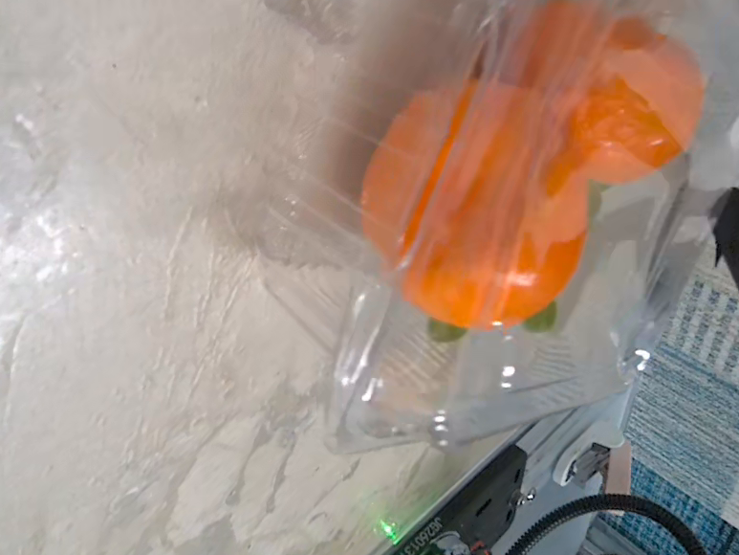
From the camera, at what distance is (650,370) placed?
555mm

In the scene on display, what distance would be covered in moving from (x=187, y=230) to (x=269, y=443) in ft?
0.28

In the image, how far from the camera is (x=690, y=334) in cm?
51.3

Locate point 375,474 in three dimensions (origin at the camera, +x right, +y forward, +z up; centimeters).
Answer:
(0.3, 27.7, -7.9)

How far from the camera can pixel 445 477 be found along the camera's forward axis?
0.33 m

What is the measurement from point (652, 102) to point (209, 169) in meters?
0.14

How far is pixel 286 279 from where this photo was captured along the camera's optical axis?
0.19 m

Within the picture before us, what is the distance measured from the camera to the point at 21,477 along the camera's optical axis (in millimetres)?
155

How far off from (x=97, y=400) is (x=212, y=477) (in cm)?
5.5

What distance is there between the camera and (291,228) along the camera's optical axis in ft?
0.60

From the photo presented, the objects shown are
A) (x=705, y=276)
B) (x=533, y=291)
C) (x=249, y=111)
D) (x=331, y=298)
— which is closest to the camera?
(x=249, y=111)

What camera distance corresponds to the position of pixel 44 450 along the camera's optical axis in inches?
6.15

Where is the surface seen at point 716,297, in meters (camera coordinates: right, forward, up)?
(0.270, 0.487, -0.014)

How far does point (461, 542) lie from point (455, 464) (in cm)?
5.6

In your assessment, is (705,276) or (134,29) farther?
(705,276)

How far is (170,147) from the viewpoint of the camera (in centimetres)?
14.7

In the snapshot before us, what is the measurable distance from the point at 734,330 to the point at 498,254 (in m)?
0.40

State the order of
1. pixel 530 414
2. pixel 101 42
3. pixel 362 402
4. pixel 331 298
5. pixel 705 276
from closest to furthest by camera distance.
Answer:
pixel 101 42, pixel 331 298, pixel 362 402, pixel 530 414, pixel 705 276

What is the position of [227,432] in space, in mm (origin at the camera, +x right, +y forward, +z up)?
(-44, 200, -45)

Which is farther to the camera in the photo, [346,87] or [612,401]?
[612,401]

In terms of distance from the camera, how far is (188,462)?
0.19 metres

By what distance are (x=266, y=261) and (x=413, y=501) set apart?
18.1 cm
